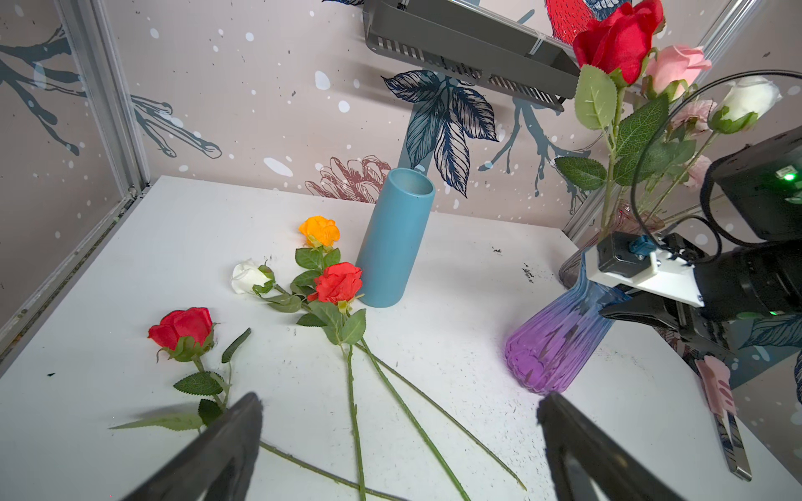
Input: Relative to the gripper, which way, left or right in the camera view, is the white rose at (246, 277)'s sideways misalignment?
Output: Left
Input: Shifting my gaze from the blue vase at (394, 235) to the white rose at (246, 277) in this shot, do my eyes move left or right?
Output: Left
